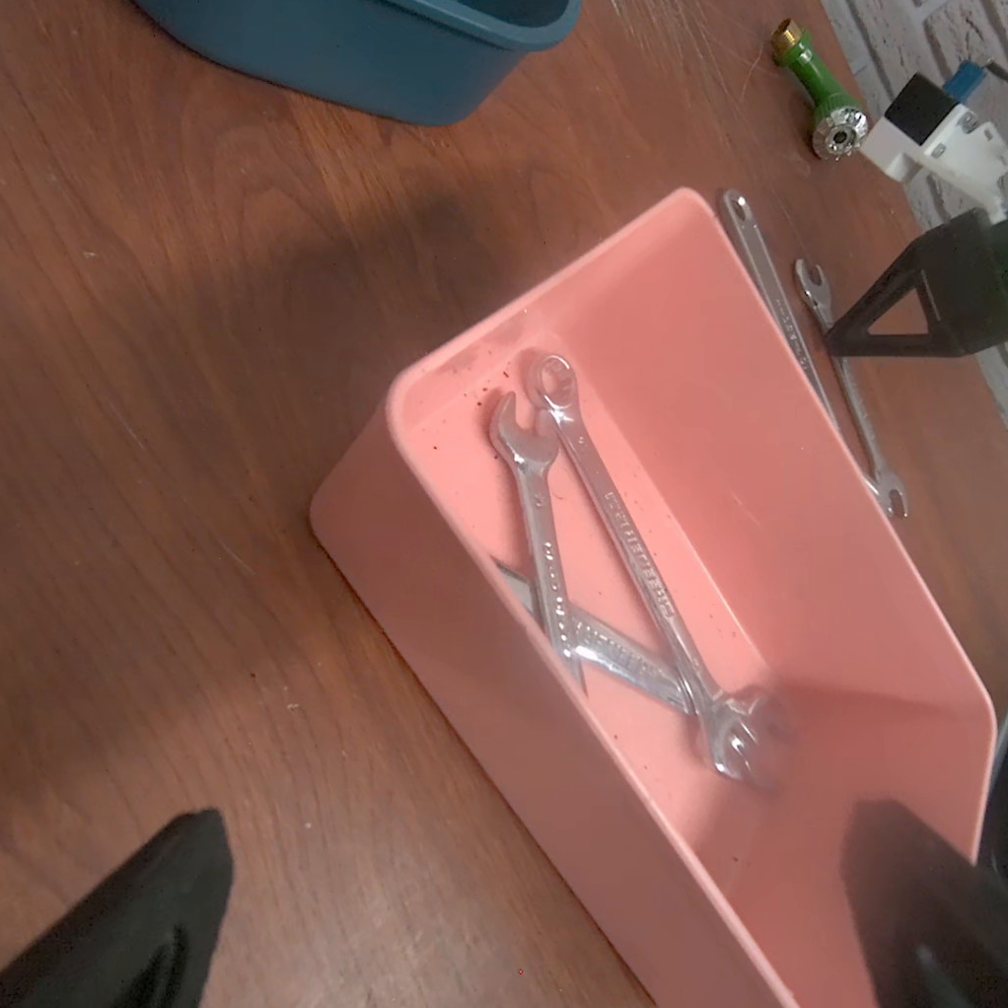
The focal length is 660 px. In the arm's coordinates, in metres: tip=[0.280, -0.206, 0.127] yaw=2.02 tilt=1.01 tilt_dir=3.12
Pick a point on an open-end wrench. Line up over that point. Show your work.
Open-end wrench: pixel (529, 448)
Going straight down, the gripper lands at: (302, 774)
Error right in the picture ≈ 0.069 m
Error up in the picture ≈ 0.103 m
Picture right, in the arm's axes = (cos(yaw), sin(yaw)) = (cos(2.02), sin(2.02)) = (-0.434, 0.901)
Picture up, in the arm's axes = (-sin(yaw), cos(yaw)) = (-0.901, -0.434)
Move = error right × picture right + error up × picture up = 0.069 × (-0.434, 0.901) + 0.103 × (-0.901, -0.434) = (-0.123, 0.017) m
Target = tip + move = (0.280, -0.206) + (-0.123, 0.017) = (0.157, -0.189) m
Length of the move = √((-0.123)² + 0.017²) = 0.124 m
Lined up before the move (within 0.02 m)? 0.124 ≥ 0.02, so no
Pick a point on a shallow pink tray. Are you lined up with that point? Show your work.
Shallow pink tray: pixel (844, 633)
Going straight down, the gripper lands at: (302, 774)
Error right in the picture ≈ 0.209 m
Error up in the picture ≈ 0.045 m
Picture right, in the arm's axes = (cos(yaw), sin(yaw)) = (cos(2.02), sin(2.02)) = (-0.434, 0.901)
Picture up, in the arm's axes = (-sin(yaw), cos(yaw)) = (-0.901, -0.434)
Move = error right × picture right + error up × picture up = 0.209 × (-0.434, 0.901) + 0.045 × (-0.901, -0.434) = (-0.131, 0.169) m
Target = tip + move = (0.280, -0.206) + (-0.131, 0.169) = (0.149, -0.037) m
Length of the move = √((-0.131)² + 0.169²) = 0.214 m
Lined up (within 0.02 m)? 0.214 ≥ 0.02, so no
